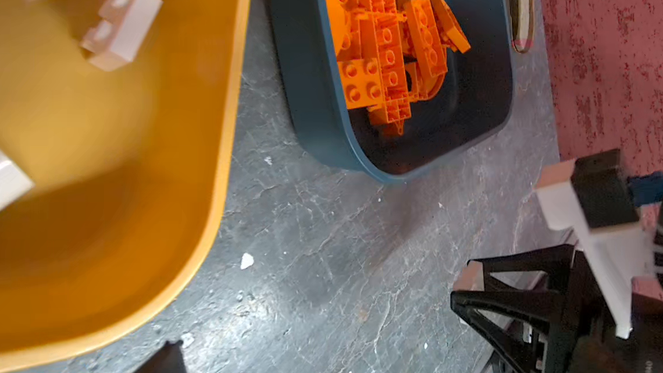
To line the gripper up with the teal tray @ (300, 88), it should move 5cm to the left and 0cm up.
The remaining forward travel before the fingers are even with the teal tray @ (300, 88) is 17cm.
